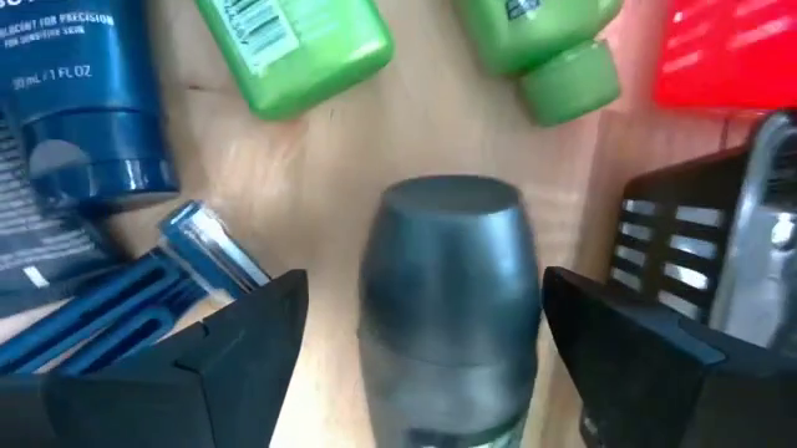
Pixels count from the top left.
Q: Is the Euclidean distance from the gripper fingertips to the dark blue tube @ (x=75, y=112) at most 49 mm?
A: No
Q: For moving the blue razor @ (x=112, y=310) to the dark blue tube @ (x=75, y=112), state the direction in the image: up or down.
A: up
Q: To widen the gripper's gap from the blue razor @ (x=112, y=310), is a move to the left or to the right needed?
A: right
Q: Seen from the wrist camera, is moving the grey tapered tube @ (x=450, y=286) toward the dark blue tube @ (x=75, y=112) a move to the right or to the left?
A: left
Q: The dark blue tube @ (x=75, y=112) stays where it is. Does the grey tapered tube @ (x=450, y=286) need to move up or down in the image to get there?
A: up
